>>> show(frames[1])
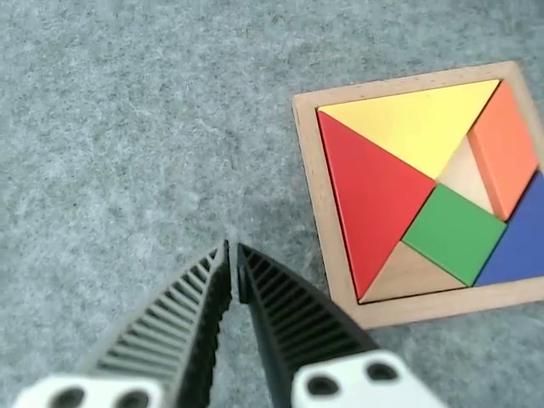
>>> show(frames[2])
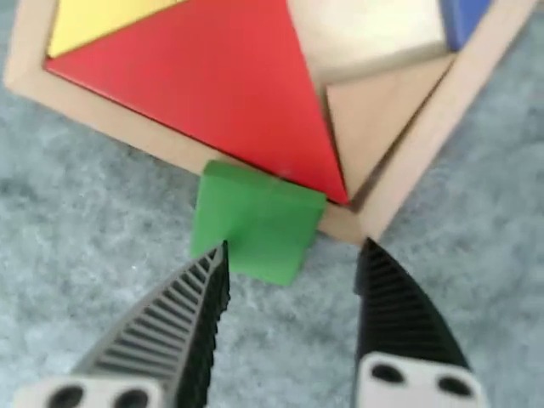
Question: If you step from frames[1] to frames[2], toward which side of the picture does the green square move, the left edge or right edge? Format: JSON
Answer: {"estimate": "left edge"}

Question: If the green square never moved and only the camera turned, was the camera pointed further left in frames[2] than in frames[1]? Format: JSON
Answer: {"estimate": "no"}

